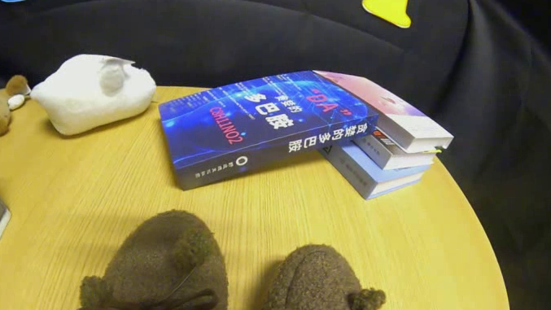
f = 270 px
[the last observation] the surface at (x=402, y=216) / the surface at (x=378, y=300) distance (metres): 0.214
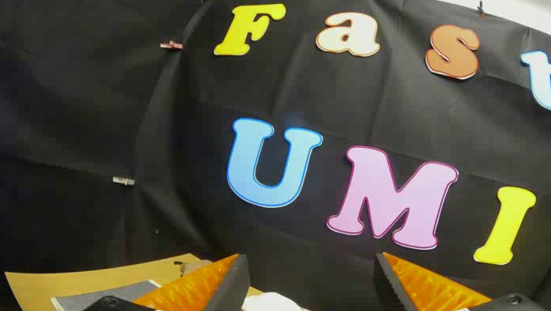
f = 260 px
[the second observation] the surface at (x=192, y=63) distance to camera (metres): 1.183
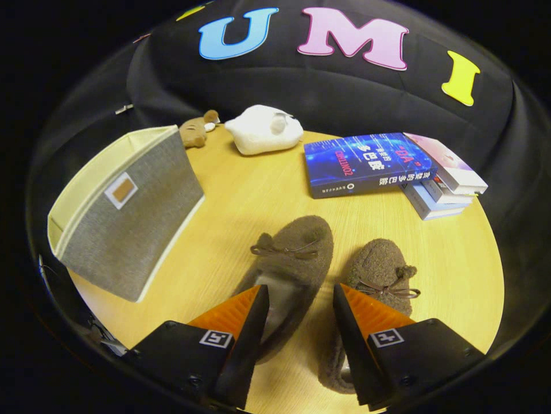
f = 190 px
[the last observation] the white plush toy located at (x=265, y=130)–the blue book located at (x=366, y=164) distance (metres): 0.239
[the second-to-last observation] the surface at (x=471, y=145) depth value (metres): 0.643
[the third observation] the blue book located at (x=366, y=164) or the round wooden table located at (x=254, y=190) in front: blue book
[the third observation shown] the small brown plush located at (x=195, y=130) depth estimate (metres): 0.526
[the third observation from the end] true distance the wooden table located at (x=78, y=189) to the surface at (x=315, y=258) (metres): 0.275
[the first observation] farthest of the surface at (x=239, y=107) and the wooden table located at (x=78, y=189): surface at (x=239, y=107)
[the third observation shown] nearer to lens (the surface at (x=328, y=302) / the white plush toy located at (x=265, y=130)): surface at (x=328, y=302)
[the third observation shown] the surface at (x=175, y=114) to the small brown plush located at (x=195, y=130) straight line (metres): 0.437
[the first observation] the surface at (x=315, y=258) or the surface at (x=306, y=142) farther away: surface at (x=306, y=142)
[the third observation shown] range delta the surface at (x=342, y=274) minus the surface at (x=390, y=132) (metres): -0.289
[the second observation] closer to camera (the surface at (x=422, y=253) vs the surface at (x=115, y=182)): surface at (x=422, y=253)
